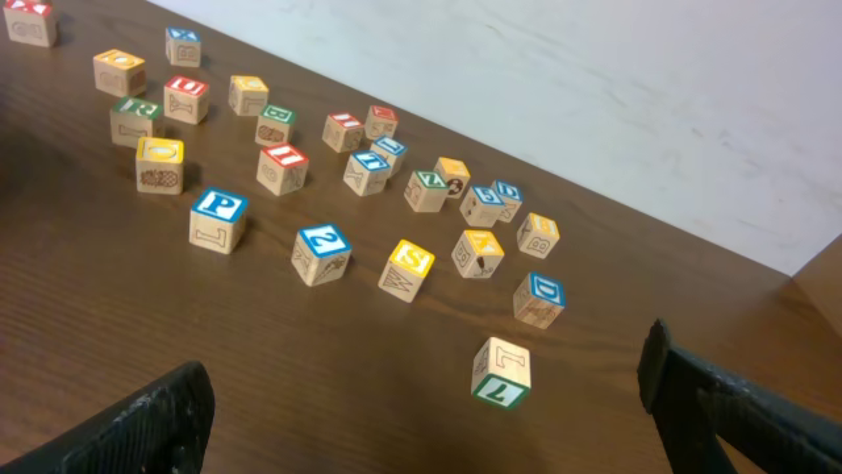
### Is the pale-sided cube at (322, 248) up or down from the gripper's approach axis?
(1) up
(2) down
(2) down

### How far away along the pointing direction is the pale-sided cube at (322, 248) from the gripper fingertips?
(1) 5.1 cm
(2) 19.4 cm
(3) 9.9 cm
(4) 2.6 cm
(2) 19.4 cm

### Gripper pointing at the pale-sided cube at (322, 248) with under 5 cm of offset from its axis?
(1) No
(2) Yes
(1) No

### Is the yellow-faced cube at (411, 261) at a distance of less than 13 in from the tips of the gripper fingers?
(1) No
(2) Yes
(2) Yes

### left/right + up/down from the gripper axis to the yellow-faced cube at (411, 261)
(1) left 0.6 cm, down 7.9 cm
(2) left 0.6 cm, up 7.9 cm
(1) left 0.6 cm, down 7.9 cm

